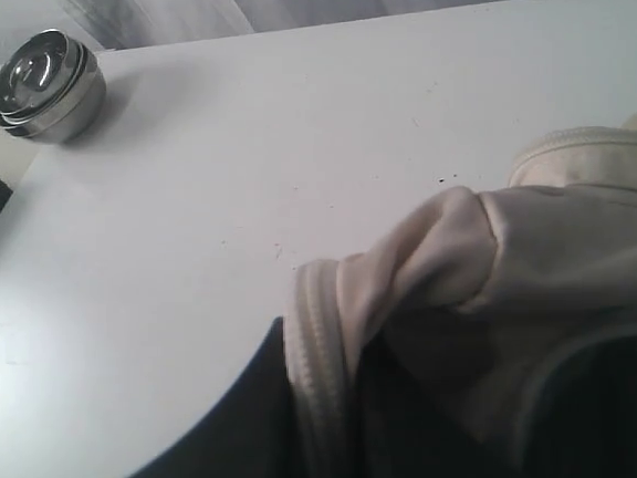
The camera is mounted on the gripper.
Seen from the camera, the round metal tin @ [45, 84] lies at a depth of 26.1 inches.
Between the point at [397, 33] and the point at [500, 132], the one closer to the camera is the point at [500, 132].
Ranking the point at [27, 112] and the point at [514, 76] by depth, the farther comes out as the point at [27, 112].
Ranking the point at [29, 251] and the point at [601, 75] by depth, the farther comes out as the point at [29, 251].
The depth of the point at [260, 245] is 19.5 inches.
